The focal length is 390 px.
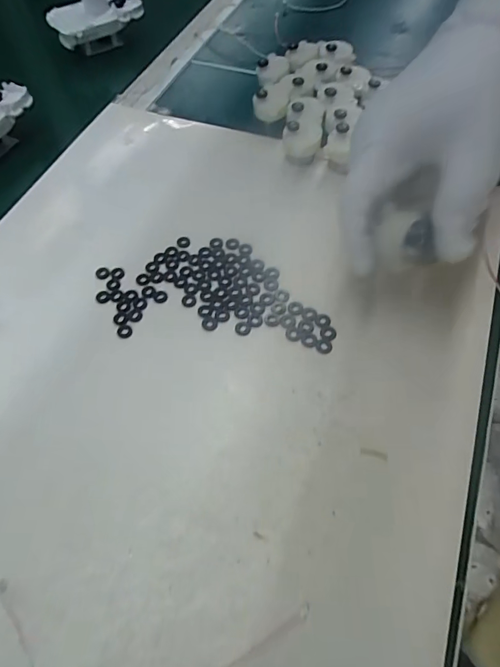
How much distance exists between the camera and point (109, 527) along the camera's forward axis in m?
0.21

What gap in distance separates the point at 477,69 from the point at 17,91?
381mm

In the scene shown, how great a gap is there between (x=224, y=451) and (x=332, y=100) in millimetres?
312

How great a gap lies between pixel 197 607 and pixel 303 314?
18.1 centimetres

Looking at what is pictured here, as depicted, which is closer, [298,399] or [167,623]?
[167,623]

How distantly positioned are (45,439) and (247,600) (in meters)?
0.15

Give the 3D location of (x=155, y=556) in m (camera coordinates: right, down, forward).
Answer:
(-0.051, 0.118, 0.205)

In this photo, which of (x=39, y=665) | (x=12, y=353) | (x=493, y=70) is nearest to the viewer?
(x=39, y=665)

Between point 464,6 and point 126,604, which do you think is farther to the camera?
point 464,6

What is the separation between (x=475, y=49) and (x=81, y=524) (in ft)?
1.07

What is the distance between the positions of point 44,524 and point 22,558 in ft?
0.06

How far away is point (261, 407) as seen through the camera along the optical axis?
0.800 feet

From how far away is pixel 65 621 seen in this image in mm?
192

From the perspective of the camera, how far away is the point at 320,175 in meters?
0.33

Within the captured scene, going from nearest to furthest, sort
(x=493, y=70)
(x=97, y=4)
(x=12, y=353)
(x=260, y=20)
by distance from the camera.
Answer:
(x=493, y=70)
(x=12, y=353)
(x=97, y=4)
(x=260, y=20)

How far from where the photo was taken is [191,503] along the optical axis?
21.7 cm

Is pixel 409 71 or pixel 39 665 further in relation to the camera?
pixel 409 71

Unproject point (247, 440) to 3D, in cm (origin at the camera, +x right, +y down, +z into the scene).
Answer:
(-0.2, 6.4, 23.5)

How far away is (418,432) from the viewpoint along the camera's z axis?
23.6 cm

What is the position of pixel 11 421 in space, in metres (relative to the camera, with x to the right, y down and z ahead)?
(-0.150, 0.055, 0.238)

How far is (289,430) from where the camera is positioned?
237mm

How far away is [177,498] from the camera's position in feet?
0.72

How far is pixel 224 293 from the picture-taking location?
0.28 metres
